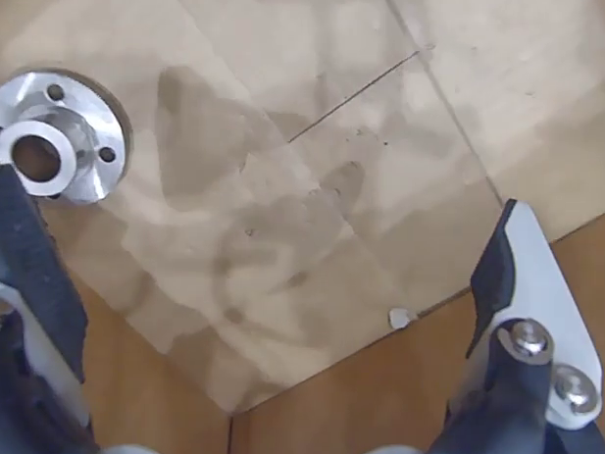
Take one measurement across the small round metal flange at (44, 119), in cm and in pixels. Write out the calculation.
Real size ≈ 5.8 cm
Endpoints: (6, 82), (114, 186)
Apparent size = √((114 - 6)² + (186 - 82)²) = 150 px
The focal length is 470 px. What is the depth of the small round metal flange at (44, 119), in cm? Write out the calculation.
Distance = focal length × real size / apparent size = 470 × 5.8 / 150 = 18.2 cm
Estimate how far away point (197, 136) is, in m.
0.195
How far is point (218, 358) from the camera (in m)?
0.241
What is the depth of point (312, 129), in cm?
19.4
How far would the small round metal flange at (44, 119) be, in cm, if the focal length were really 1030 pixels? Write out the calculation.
Distance = focal length × real size / apparent size = 1030 × 5.8 / 150 = 39.8 cm
